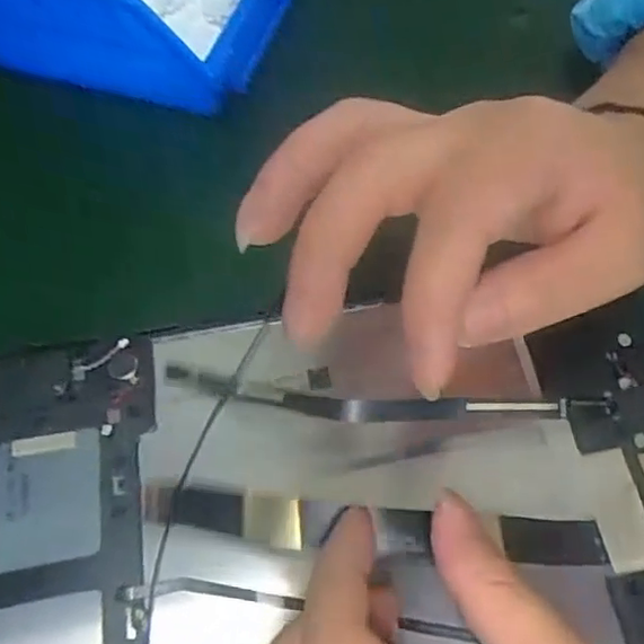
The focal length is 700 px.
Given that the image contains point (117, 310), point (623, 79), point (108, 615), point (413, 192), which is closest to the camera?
point (413, 192)

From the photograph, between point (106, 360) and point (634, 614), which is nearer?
point (634, 614)

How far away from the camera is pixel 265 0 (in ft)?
1.124

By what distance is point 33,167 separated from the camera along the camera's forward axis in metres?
0.427

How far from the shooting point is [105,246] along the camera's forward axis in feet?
1.521

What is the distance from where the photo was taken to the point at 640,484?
0.222 metres

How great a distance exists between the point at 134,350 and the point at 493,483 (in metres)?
0.131

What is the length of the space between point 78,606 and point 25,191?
0.950 feet

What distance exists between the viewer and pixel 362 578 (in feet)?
0.603

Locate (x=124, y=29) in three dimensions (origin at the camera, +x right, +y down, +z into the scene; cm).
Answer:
(-8.0, -12.0, 29.6)

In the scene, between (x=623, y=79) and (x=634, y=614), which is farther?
(x=623, y=79)

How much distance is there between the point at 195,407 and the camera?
0.795 feet

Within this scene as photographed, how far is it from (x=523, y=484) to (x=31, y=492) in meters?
0.159

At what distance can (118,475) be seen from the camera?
235mm

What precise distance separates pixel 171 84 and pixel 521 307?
20.6 centimetres

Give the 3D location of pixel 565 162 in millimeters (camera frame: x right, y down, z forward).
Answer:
(68, -44, 191)

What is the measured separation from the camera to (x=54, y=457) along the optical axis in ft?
0.787

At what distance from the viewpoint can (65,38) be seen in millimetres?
318

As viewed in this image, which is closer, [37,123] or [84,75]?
[84,75]

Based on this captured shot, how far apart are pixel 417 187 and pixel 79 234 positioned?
0.325 meters

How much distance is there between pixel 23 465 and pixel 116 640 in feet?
0.212

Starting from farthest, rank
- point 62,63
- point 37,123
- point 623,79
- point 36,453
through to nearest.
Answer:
point 37,123 > point 62,63 > point 623,79 > point 36,453

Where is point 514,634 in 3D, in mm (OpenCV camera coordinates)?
(47, 76, 168)
